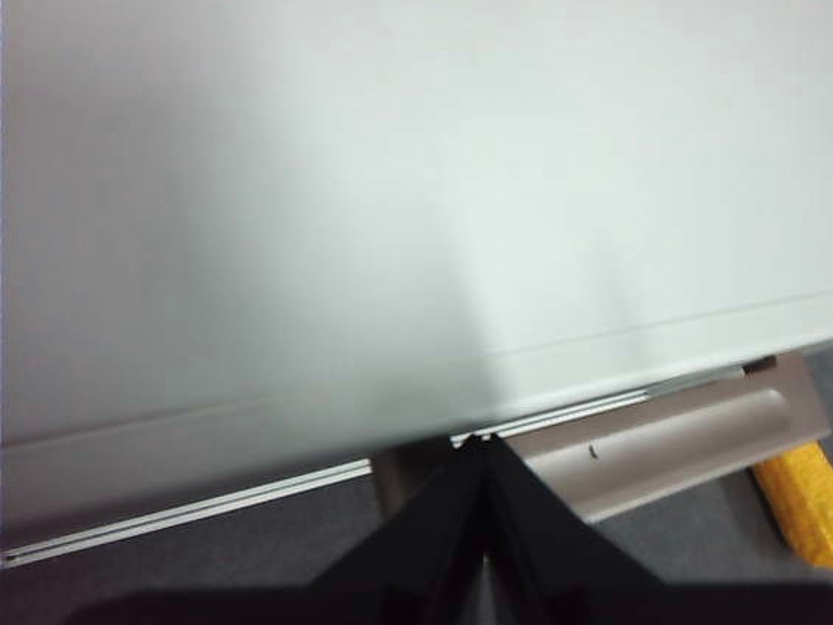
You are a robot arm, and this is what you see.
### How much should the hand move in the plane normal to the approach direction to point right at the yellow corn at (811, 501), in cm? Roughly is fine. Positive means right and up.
(20, -17)

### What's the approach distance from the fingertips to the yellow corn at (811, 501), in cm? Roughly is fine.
24

